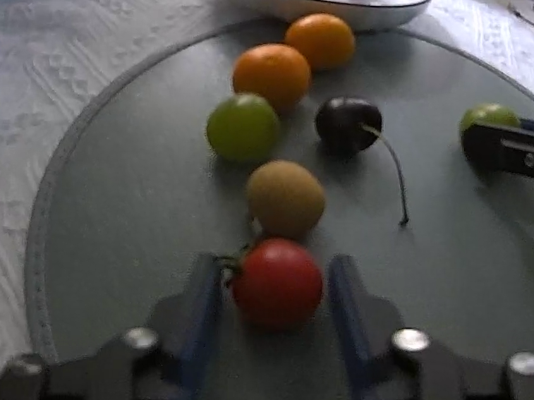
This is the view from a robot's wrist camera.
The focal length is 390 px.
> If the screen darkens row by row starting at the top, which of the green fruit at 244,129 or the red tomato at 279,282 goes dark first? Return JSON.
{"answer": "the green fruit"}
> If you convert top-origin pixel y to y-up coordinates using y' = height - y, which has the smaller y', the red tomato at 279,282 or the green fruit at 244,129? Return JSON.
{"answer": "the red tomato"}
